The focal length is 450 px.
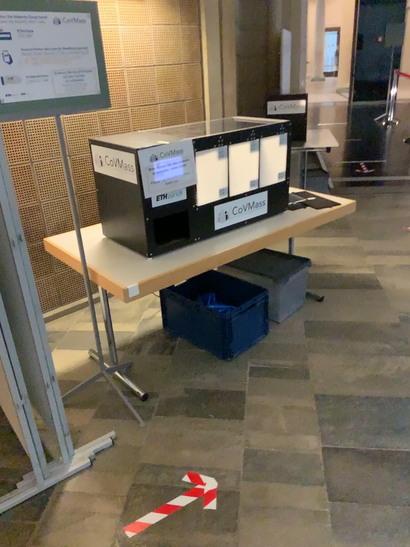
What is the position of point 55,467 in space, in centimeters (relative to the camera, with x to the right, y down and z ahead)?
(-62, 84, 190)

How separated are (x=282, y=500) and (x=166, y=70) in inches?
112

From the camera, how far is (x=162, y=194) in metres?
2.08

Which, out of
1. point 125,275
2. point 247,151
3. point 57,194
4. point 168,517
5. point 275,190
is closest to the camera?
point 168,517

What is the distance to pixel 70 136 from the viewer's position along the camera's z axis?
2904mm

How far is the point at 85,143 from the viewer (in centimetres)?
295

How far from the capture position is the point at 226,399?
2305 millimetres

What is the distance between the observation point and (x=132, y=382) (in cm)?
245

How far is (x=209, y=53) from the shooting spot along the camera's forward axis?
11.4ft

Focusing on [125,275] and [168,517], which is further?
[125,275]

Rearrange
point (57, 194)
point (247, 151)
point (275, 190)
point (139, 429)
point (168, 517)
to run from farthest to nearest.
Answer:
point (57, 194), point (275, 190), point (247, 151), point (139, 429), point (168, 517)

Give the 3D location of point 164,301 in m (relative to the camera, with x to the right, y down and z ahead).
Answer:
(-0.25, 0.21, 2.87)

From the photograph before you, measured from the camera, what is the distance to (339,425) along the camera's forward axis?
2084 mm

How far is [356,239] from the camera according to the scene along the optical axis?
421cm

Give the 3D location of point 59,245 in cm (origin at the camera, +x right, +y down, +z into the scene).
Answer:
(-77, -12, 242)

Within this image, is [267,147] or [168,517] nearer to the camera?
[168,517]

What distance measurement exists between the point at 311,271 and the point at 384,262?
602mm

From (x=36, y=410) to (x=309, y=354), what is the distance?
149 cm

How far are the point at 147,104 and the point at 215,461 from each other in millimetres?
2419

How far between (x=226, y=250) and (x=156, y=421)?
2.95 ft

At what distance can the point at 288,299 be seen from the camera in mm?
2979

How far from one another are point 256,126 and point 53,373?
5.27ft
